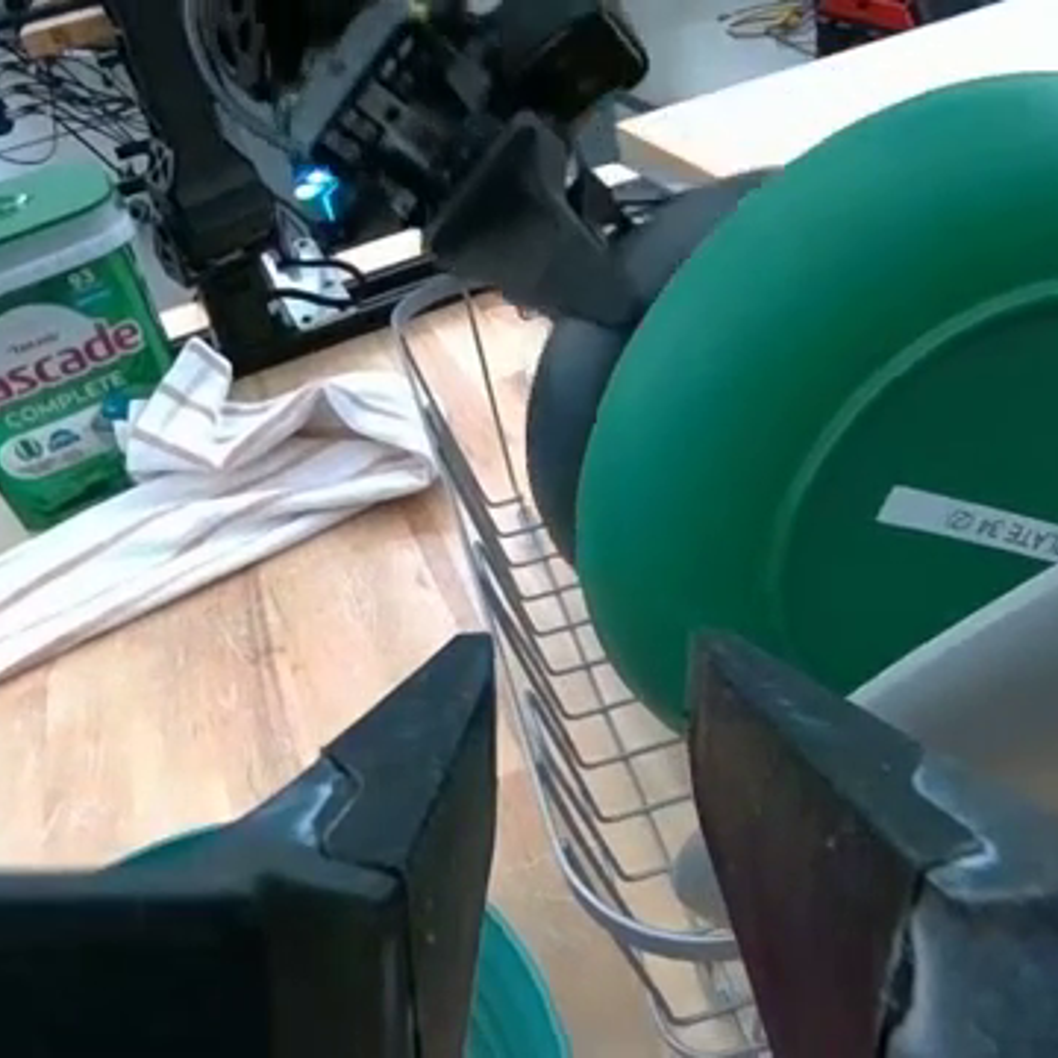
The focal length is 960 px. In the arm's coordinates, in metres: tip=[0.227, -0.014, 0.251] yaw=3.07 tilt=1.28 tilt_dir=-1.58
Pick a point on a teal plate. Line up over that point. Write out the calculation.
Teal plate: at (512, 1009)
Spot straight below the gripper: below the picture
Gap right in the picture ≈ -0.056 m
Gap up in the picture ≈ 0.083 m
Picture right, in the arm's axes = (cos(yaw), sin(yaw)) = (cos(3.07), sin(3.07)) = (-0.997, 0.072)
Picture up, in the arm's axes = (-sin(yaw), cos(yaw)) = (-0.072, -0.997)
Move = gap right * picture right + gap up * picture up = -0.056 * (-0.997, 0.072) + 0.083 * (-0.072, -0.997) = (0.050, -0.087) m
New position = tip + move = (0.227, -0.014) + (0.050, -0.087) = (0.277, -0.101) m
Distance to move = sqrt(0.050^2 + (-0.087)^2) = 0.100 m
Lined up already (within 0.02 m)? 0.100 >= 0.02, so no
